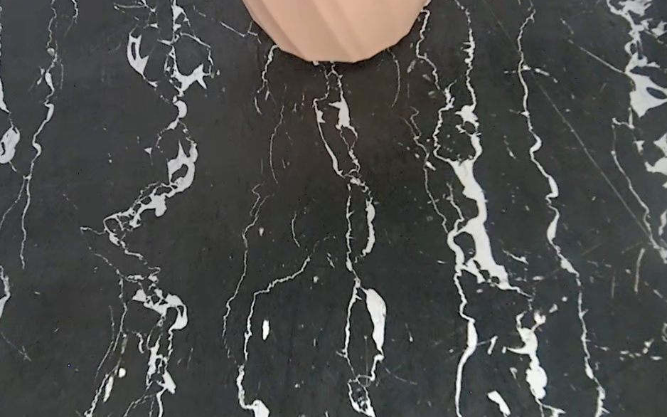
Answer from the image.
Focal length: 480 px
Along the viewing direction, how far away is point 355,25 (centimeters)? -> Around 21.9 centimeters.
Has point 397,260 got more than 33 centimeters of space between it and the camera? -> No.
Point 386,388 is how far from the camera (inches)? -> Around 8.7 inches.
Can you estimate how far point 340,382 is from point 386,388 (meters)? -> Around 0.021 meters.
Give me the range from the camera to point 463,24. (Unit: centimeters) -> Around 26.9 centimeters.
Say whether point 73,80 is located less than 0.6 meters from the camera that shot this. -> Yes.
